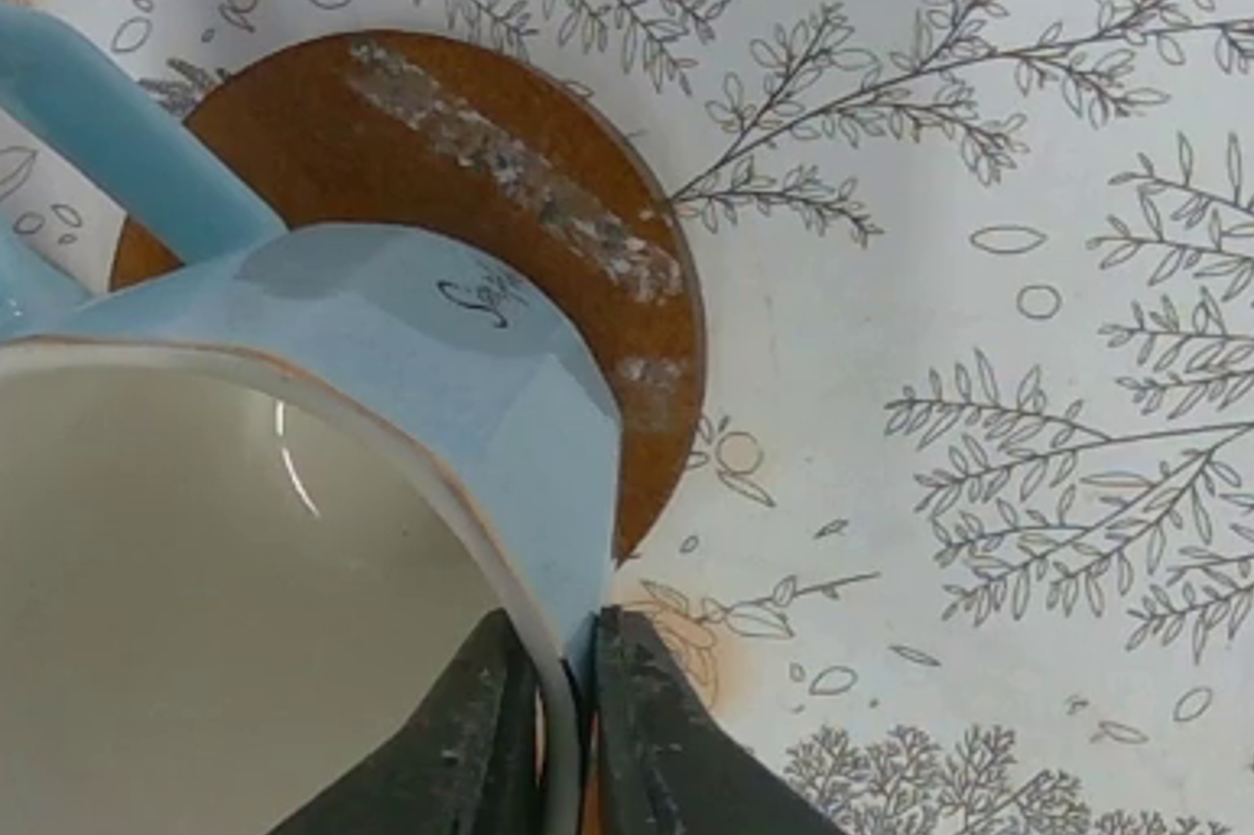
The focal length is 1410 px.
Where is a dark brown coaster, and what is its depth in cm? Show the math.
Pixel: (381, 125)
Endpoints: (313, 42), (694, 423)
Span in pixels = √((694 - 313)² + (423 - 42)²) = 539 px
Physical span ≈ 9.1 cm
Depth = focal length × physical span / span in pixels = 1410 × 9.1 / 539 = 23.8 cm
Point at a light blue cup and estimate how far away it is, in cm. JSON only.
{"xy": [160, 531], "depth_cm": 17.3}
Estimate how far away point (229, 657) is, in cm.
17.8
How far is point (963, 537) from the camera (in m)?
0.24
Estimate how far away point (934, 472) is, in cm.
23.7
